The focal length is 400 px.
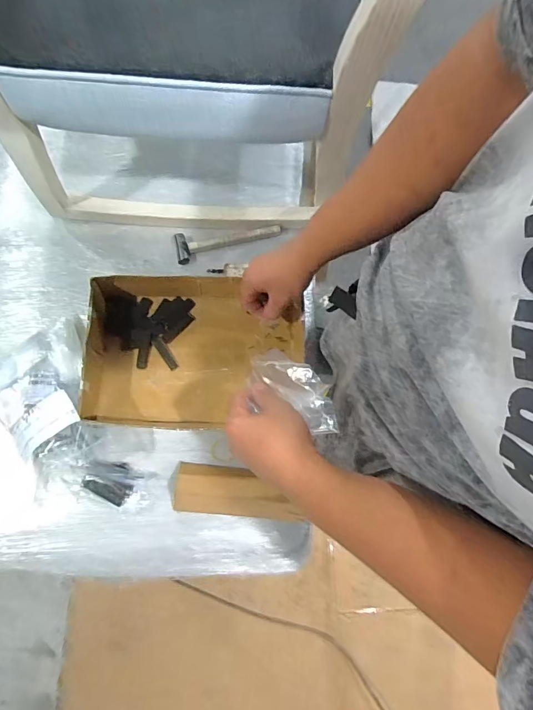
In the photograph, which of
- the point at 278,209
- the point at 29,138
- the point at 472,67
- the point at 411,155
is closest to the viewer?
the point at 472,67

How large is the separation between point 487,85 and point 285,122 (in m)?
0.274

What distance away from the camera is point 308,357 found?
652 millimetres

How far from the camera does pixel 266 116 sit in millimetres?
500

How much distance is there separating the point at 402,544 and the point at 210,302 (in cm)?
45.1

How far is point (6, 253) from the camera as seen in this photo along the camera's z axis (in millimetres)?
669

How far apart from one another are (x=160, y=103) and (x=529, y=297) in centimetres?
47.1

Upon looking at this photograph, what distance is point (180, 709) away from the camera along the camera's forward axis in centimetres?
117.1

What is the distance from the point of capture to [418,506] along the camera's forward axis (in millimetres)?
336

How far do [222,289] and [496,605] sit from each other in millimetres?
500

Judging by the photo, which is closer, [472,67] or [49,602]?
[472,67]

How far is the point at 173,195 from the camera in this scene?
2.303 feet

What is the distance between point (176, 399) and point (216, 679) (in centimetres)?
112.8

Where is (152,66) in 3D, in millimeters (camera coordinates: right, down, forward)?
(-129, -326, 450)

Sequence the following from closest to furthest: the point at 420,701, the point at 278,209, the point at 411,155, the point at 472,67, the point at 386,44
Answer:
the point at 472,67
the point at 411,155
the point at 386,44
the point at 278,209
the point at 420,701

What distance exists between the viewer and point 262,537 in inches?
22.89

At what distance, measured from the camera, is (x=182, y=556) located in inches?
22.45

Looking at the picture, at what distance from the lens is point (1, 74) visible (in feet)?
1.457

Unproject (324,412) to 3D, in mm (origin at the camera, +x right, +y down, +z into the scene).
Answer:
(62, 61, 424)

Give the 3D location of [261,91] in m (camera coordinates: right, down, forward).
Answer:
(-0.006, -0.312, 0.470)

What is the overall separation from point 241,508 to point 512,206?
19.36 inches

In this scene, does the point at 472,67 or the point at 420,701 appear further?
the point at 420,701

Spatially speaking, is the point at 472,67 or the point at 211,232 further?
the point at 211,232
